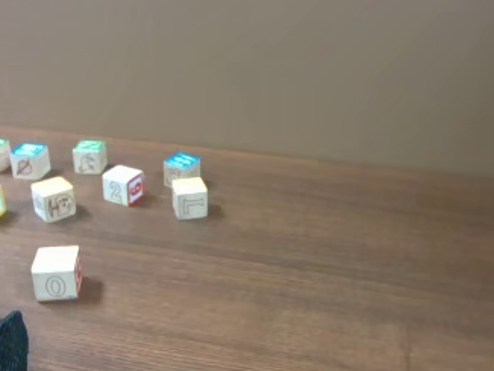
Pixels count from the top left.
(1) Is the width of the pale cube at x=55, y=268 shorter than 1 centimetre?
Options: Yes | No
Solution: No
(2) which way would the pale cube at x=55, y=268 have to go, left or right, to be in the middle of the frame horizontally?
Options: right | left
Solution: right
